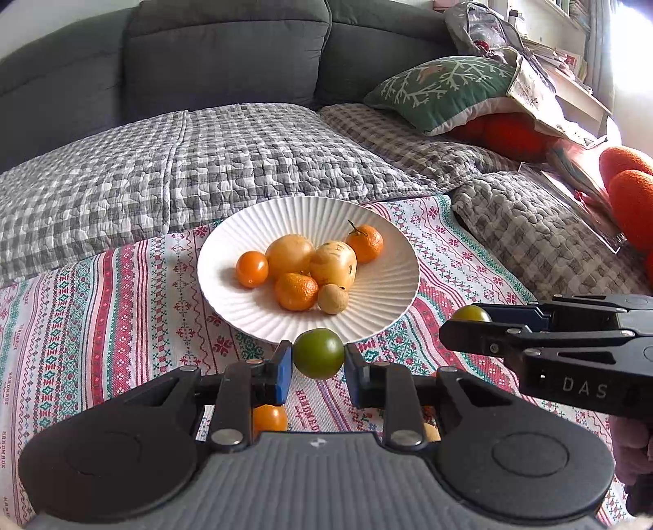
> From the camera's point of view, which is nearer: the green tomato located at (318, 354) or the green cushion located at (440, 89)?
the green tomato
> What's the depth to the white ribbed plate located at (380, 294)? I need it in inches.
around 11 inches
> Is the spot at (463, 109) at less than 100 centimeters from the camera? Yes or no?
yes
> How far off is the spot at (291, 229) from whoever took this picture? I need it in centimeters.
around 35 centimeters
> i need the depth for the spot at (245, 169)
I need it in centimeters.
around 39 centimeters
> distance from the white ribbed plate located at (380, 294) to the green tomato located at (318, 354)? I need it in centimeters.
around 15 centimeters
